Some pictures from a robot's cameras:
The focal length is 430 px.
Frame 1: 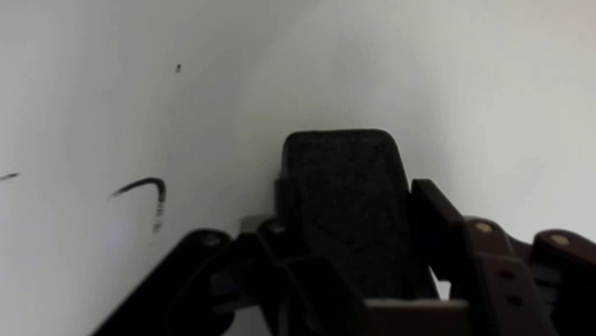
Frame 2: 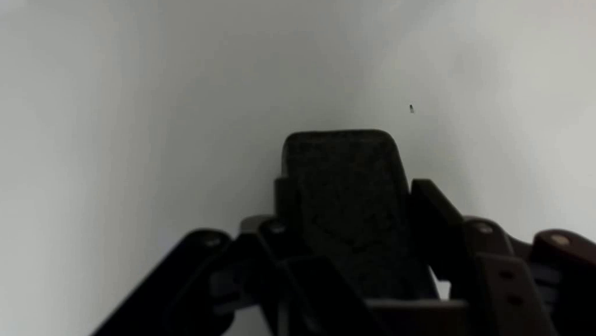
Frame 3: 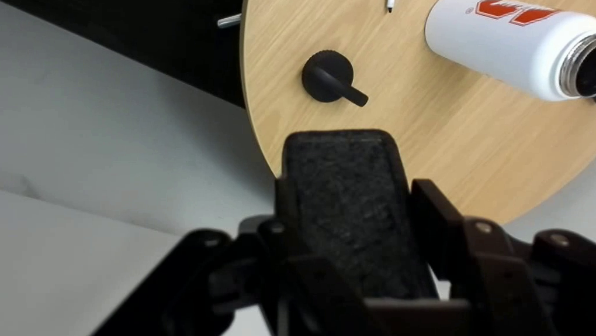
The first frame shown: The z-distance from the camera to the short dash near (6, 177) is 16.5 cm.
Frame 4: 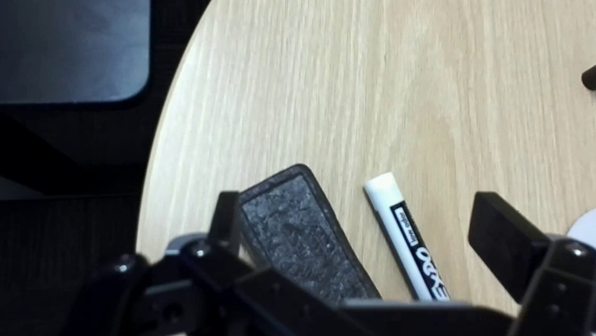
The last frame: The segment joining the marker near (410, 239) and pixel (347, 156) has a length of 6.2 cm.
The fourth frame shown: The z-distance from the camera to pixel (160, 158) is 25.3 cm.
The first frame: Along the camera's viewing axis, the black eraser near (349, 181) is 16.8 cm out.
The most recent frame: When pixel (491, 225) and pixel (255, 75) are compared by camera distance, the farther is pixel (255, 75).
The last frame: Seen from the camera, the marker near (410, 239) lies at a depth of 25.1 cm.
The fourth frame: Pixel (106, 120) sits 98.3 cm from the camera.
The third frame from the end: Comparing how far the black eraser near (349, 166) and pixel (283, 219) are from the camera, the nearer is pixel (283, 219).
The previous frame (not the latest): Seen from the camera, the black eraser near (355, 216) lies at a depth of 16.2 cm.
